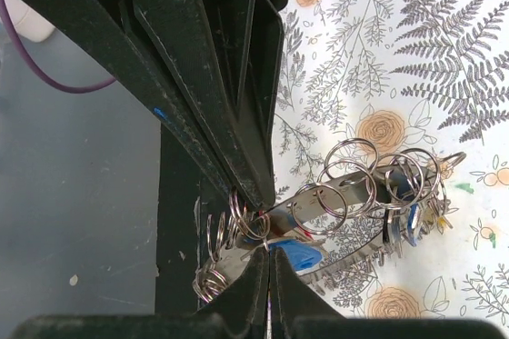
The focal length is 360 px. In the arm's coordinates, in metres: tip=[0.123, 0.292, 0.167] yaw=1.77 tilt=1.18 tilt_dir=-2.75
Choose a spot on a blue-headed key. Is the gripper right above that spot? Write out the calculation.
Blue-headed key: at (298, 257)
Going straight down, the gripper lands at: (354, 280)
Gap right in the image ≈ -0.001 m
Gap up in the image ≈ 0.004 m
Image right, in the arm's axes = (cos(yaw), sin(yaw)) = (cos(1.77), sin(1.77)) = (-0.198, 0.980)
Image up, in the arm's axes = (-sin(yaw), cos(yaw)) = (-0.980, -0.198)
Move = gap right × image right + gap up × image up = -0.001 × (-0.198, 0.980) + 0.004 × (-0.980, -0.198) = (-0.004, -0.002) m
New position = tip + move = (0.123, 0.292) + (-0.004, -0.002) = (0.119, 0.290) m
Length of the move = √((-0.004)² + (-0.002)²) = 0.004 m
Lined up (within 0.02 m)? 0.004 < 0.02, so yes
